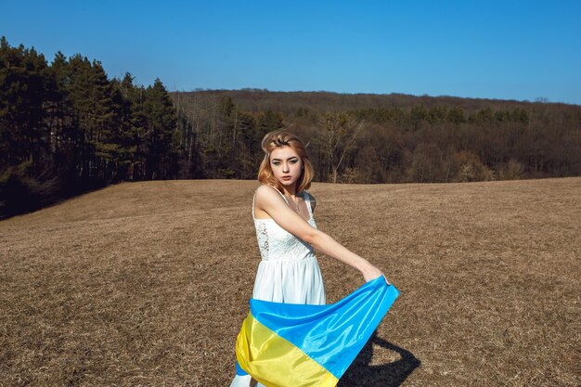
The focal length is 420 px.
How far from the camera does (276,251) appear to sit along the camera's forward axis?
9.53 feet

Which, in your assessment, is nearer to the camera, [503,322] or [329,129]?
[503,322]

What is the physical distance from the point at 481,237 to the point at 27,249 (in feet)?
40.5

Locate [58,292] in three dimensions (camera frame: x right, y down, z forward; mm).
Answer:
(-4352, 1859, 7875)

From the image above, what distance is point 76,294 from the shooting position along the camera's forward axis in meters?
7.80

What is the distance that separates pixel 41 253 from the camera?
10.8m

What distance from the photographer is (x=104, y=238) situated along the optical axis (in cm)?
1248

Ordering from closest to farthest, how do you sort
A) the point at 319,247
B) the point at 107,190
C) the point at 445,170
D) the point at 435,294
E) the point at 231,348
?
the point at 319,247 → the point at 231,348 → the point at 435,294 → the point at 107,190 → the point at 445,170

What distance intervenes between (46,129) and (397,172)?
184 ft

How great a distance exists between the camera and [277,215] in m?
2.67

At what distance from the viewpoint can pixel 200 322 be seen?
672 cm

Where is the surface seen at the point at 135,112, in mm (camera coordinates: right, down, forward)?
(-17885, -9345, 48688)

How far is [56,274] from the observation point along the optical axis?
29.4 feet

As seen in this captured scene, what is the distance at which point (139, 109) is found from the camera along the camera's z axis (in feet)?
173

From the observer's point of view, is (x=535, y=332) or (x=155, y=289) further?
(x=155, y=289)

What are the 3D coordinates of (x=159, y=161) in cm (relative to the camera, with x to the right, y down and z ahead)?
(-1785, -442, 5719)

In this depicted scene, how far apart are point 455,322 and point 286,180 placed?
511 centimetres

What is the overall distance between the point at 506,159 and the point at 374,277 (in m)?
87.4

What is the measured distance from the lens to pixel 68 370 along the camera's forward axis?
16.9ft

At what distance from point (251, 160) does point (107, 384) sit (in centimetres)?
6627

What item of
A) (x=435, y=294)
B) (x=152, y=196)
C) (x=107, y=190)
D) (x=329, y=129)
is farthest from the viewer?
(x=329, y=129)

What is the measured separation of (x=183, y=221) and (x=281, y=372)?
12.6 metres
